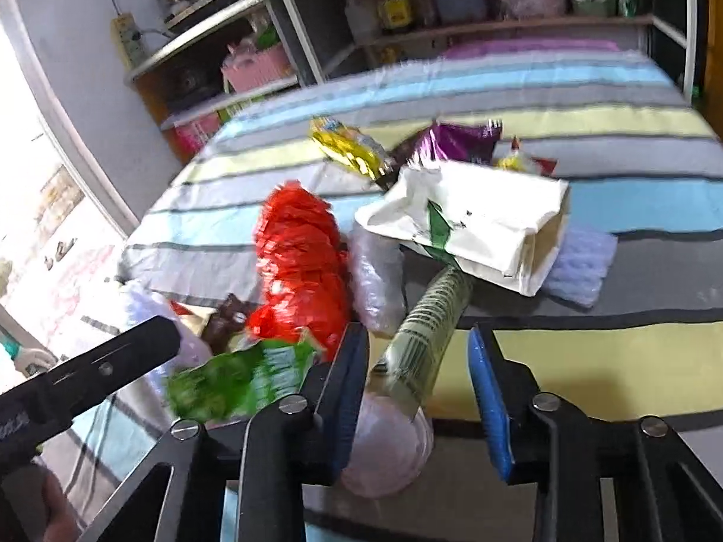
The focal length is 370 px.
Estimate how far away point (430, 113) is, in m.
0.326
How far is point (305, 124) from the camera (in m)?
0.386
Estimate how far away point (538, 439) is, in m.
0.068
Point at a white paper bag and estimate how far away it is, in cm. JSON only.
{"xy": [501, 223], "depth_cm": 12.8}
